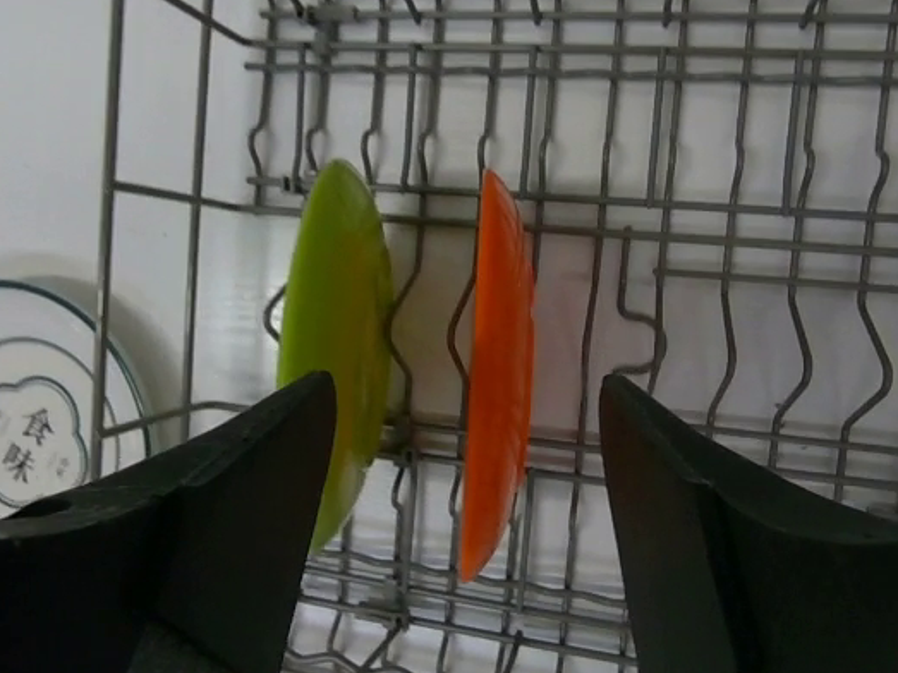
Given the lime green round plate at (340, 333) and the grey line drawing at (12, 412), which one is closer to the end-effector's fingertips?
lime green round plate
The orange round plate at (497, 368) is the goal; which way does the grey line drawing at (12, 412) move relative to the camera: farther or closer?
closer
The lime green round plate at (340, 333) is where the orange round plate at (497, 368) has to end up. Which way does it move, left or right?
left
